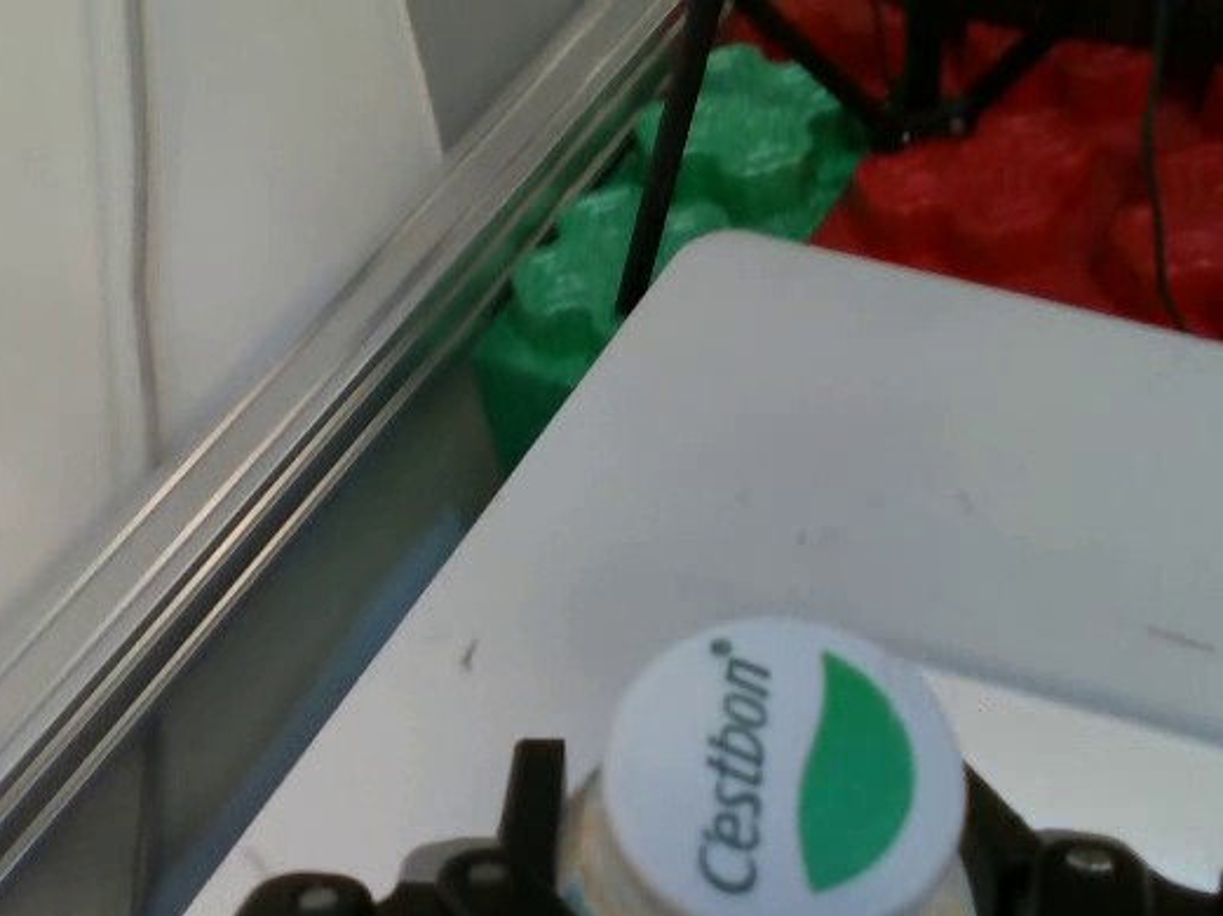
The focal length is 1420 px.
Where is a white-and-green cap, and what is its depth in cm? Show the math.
Location: (782, 773)
Opposite edges: (619, 861), (946, 730)
Size in the image = sqrt((946 - 619)^2 + (861 - 730)^2) = 352 px
Physical size: about 3.7 cm
Depth = focal length * physical size / size in the image = 1420 * 3.7 / 352 = 14.9 cm
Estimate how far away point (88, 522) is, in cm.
76.4
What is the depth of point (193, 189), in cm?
74.3
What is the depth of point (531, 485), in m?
0.696
